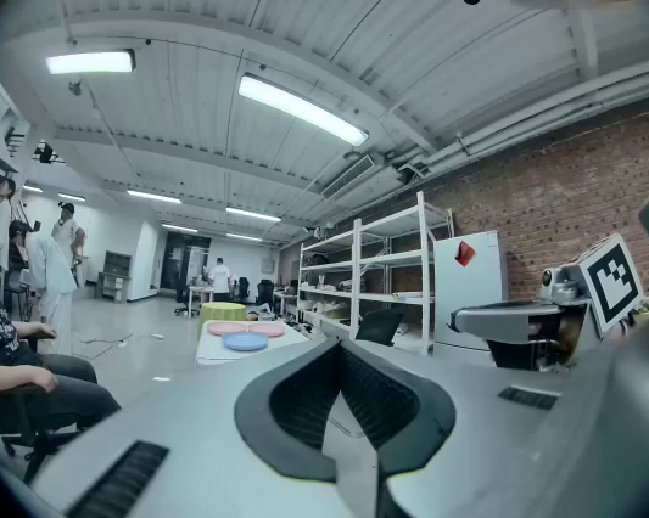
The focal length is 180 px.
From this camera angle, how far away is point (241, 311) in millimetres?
2496

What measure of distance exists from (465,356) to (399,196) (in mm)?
2360

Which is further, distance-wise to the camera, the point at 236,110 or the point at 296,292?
the point at 296,292

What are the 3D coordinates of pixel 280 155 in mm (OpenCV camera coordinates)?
(-694, -1578, 2539)

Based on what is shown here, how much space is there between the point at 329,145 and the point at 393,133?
2.897 ft

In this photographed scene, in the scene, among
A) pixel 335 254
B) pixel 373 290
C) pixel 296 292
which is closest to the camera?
pixel 373 290

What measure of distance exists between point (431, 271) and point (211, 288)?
5.093 m

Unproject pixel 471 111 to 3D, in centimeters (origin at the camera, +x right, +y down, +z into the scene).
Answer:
(158.9, -161.3, 127.0)

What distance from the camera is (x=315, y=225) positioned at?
18.117ft

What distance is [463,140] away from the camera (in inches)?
53.96

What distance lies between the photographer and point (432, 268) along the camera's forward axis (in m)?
2.112

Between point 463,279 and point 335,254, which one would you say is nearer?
point 463,279

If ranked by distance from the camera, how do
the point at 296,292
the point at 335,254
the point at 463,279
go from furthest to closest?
the point at 296,292 → the point at 335,254 → the point at 463,279

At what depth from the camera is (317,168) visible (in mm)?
2833

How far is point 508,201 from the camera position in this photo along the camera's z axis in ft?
4.359

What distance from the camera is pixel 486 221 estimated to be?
1547 mm

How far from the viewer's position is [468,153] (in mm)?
1479

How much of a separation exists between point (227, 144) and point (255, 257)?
5.106 m

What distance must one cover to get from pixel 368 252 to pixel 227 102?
3006 mm

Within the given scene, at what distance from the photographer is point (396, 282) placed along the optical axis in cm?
258.5

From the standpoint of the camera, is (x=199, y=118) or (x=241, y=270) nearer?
(x=199, y=118)

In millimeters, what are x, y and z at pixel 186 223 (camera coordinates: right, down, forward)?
(-4737, -1152, 5518)

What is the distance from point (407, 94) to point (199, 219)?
22.221 feet
